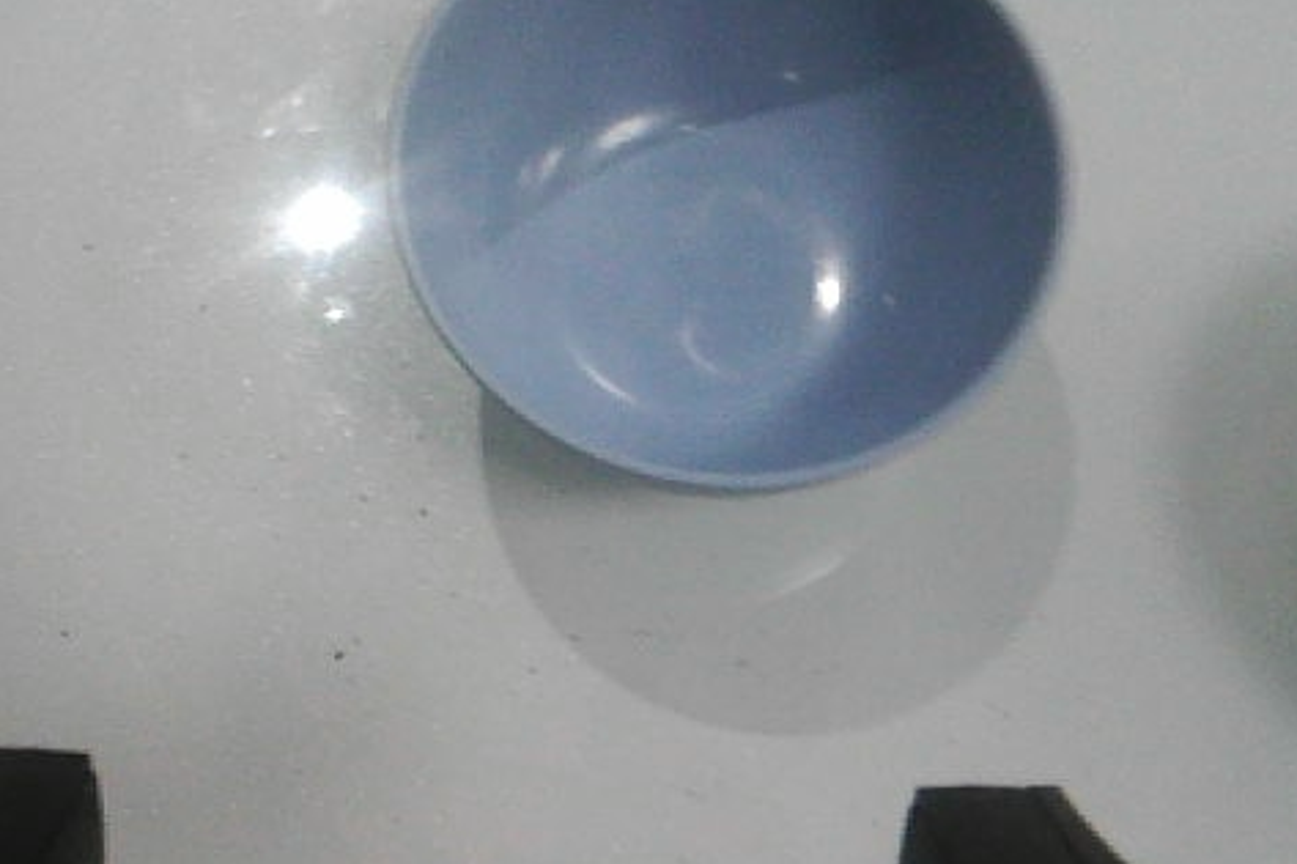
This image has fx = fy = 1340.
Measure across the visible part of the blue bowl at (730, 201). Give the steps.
Actual size ≈ 13.0 cm
Opposite edges: (398, 220), (1057, 220)
Apparent size = 1057 − 398 = 659 px
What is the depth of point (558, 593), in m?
0.305
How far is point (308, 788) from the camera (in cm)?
29.7
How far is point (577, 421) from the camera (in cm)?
31.1
